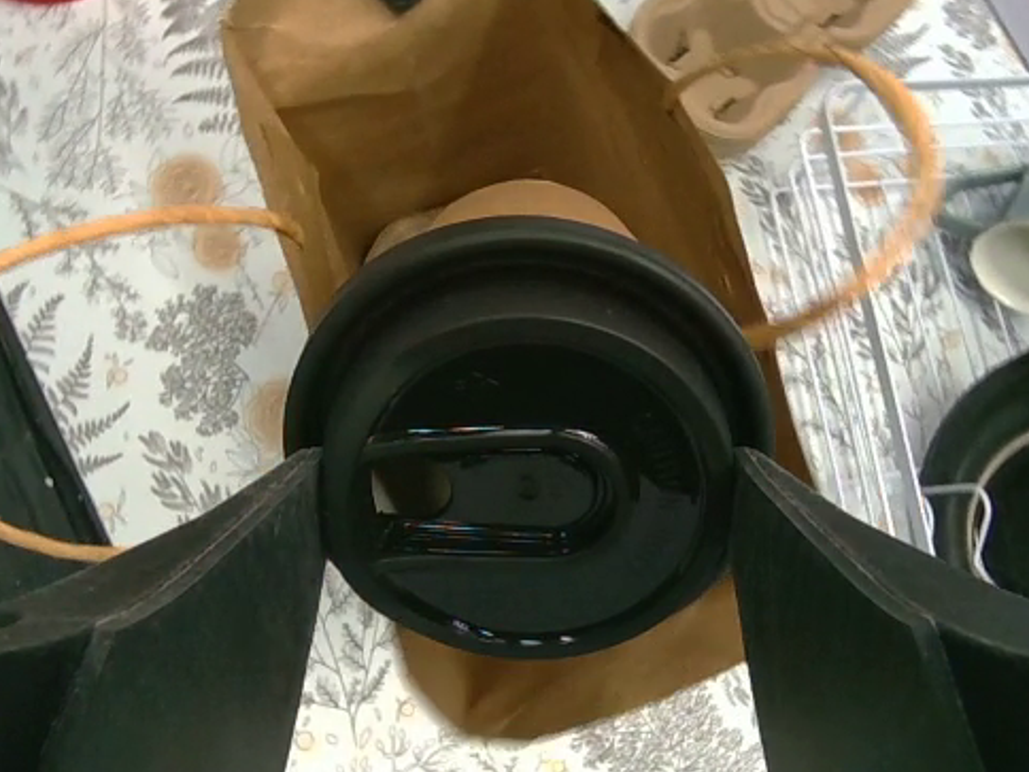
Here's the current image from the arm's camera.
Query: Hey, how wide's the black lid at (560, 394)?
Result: 7.6 centimetres
